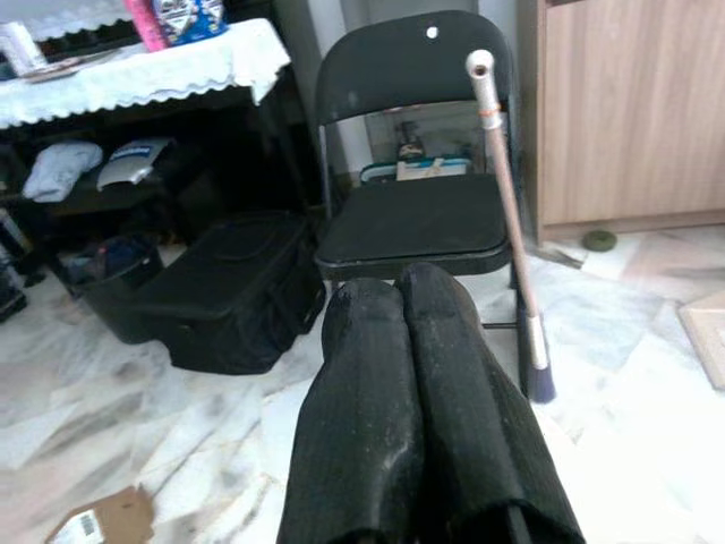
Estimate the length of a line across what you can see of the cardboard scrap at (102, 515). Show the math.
Real size ≈ 18.8 cm
Edge pixels: (67, 515), (153, 515)
Size in pixels = 153 − 67 = 86 px
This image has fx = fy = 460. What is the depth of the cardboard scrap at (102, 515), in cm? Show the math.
Depth = focal length × real size ÷ size in pixels = 460 × 18.8 ÷ 86 = 100.6 cm
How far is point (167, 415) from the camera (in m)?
1.21
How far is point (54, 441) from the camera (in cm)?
123.8
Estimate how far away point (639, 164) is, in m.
1.25
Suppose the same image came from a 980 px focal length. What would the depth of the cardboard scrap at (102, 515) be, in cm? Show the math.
Depth = focal length × real size ÷ size in pixels = 980 × 18.8 ÷ 86 = 214.2 cm
